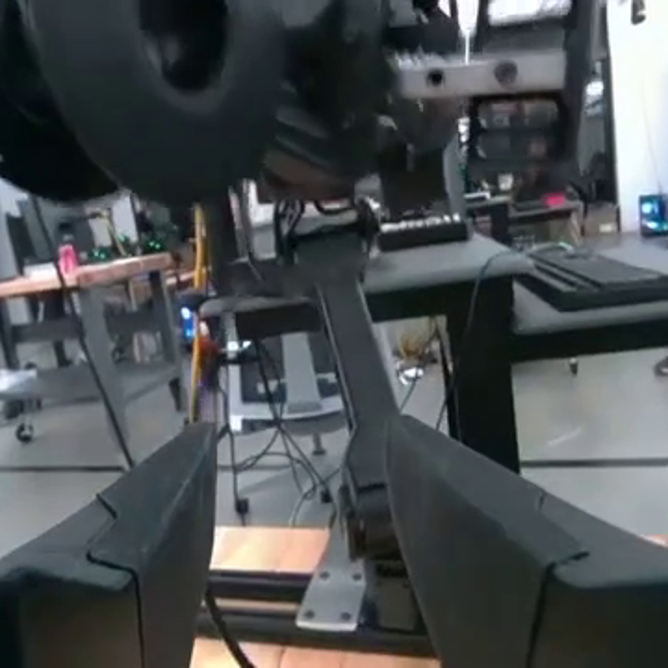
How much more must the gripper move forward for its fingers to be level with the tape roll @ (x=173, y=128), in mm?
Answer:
13 millimeters
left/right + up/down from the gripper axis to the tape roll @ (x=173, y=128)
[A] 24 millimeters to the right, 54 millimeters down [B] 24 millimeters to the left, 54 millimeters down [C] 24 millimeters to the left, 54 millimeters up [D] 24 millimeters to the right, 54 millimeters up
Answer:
C
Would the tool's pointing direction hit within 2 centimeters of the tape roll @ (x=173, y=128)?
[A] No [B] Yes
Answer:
A
